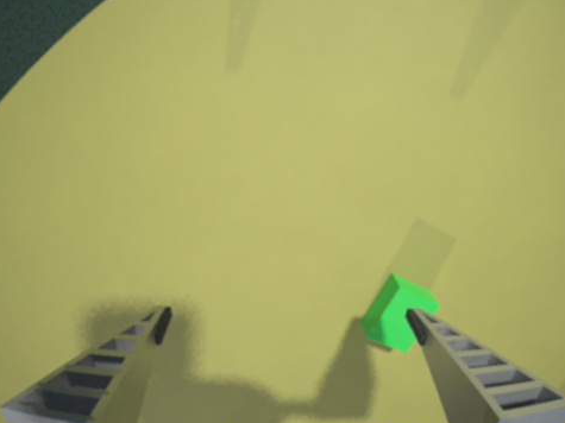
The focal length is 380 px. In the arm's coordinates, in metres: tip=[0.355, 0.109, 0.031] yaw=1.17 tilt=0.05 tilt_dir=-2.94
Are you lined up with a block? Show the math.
Block: pixel (391, 313)
Where the gripper would land: (288, 262)
Error right in the picture ~ 0.055 m
Error up in the picture ~ -0.019 m
Picture right, in the arm's axes = (cos(yaw), sin(yaw)) = (cos(1.17), sin(1.17)) = (0.390, 0.921)
Picture up, in the arm's axes = (-sin(yaw), cos(yaw)) = (-0.921, 0.390)
Move = error right * picture right + error up * picture up = 0.055 * (0.390, 0.921) + (-0.019) * (-0.921, 0.390) = (0.039, 0.043) m
Target = tip + move = (0.355, 0.109) + (0.039, 0.043) = (0.394, 0.152) m
Distance to move = sqrt(0.039**2 + 0.043**2) = 0.058 m
Lined up (within 0.02 m)? 0.058 >= 0.02, so no
